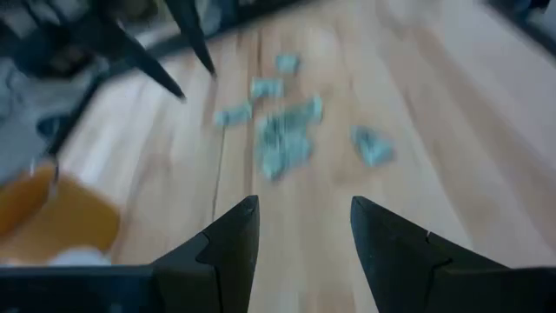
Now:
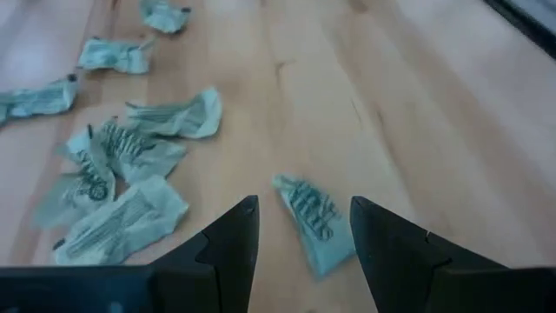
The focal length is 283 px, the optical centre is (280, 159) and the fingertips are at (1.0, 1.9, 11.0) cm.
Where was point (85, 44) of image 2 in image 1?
[252, 80]
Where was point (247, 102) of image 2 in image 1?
[335, 101]
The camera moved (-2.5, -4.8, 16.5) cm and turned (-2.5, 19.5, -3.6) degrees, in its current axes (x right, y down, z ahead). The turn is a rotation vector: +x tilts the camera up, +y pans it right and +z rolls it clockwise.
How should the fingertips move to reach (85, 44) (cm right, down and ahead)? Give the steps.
In image 1: (252, 80)
Lens distortion: small
With the camera's turn undone = (252, 80) rotated by (2.5, -19.5, 3.6) degrees = (152, 53)
Disparity in x = 152 − 85 = 67 px
Pixels from centre = 152 − 280 = -128 px
Depth = (focal length × move right − pixels from centre × move ahead) / disparity = (283 × (-2.5) − (-128) × 16.5) / 67 = (-707.5 − (-2112)) / 67 = 1404.5 / 67 = 21.0 cm
Right of the camera ≈ -14.7 cm
Down from the camera ≈ -8.6 cm
From the fingertips = (right, down, depth) − fingertips = (-14.7, -8.6, 21.0) − (1.0, 1.9, 11.0) = (-15.7, -10.5, 10.0) cm
Is that point where the fingertips would close? no
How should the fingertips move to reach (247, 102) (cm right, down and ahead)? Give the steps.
In image 1: (335, 101)
Lens distortion: small, but there's too little parallax to triangulate reliably
Depth by eye ≈ 17.8 cm
Right of the camera = (x − centre x) × depth / focal length = (247 − 280) × 17.8 / 283 = -2.1 cm
Down from the camera = (y − centre y) × depth / focal length = (102 − 159) × 17.8 / 283 = -3.6 cm
From the fingertips = (right, down, depth) − fingertips = (-2.1, -3.6, 17.8) − (1.0, 1.9, 11.0) = (-3.1, -5.5, 6.8) cm
Is that point where the fingertips would close? no
